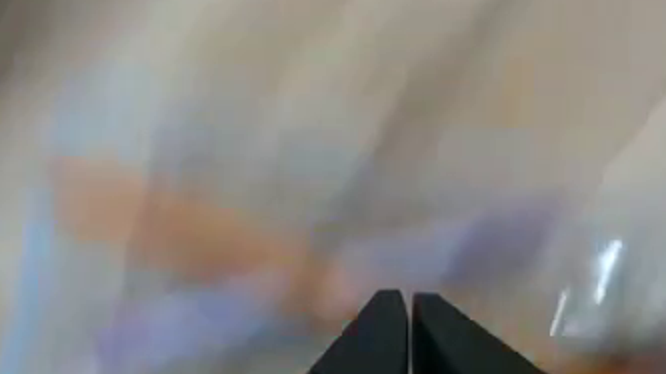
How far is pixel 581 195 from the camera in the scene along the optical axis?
0.221 meters

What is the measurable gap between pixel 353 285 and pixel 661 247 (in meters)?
0.106

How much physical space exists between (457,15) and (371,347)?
17.8cm

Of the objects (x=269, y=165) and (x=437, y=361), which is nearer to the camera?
(x=437, y=361)

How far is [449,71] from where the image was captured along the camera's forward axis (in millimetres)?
234

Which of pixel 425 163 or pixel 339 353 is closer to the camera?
pixel 339 353

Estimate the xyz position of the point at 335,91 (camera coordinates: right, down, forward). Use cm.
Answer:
(0.1, -3.5, 24.0)

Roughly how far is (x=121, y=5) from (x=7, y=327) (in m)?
0.136

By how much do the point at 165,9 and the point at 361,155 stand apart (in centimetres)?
9.7

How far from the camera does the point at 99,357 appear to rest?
250 millimetres

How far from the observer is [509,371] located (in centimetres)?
7.4

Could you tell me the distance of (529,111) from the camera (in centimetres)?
22.7

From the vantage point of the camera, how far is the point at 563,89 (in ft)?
0.741

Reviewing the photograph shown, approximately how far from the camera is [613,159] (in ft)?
0.724

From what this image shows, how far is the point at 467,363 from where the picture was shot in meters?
0.076

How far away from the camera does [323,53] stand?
243 mm

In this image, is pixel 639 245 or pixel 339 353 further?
pixel 639 245

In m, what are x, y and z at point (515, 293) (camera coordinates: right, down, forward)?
(0.063, 0.037, 0.223)

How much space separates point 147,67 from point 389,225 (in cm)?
11.3

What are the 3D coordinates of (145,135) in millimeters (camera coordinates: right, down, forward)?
(-73, -20, 253)

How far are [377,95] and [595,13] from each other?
0.081 m
